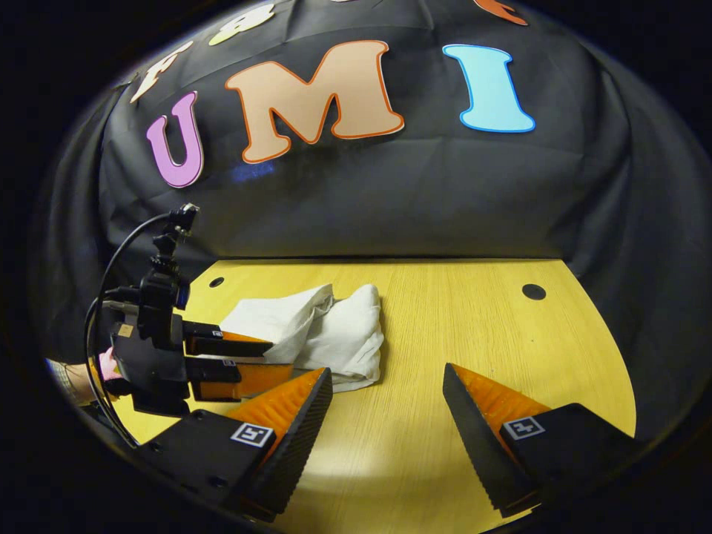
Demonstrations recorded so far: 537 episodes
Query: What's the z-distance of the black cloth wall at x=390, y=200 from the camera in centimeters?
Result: 52.1 centimetres
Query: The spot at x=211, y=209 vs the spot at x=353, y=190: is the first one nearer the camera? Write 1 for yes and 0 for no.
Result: 0
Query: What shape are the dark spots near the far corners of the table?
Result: They are round.
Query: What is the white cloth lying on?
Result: A light wooden table.
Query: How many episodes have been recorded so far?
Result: 537 episodes
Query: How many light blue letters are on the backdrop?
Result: Just one.
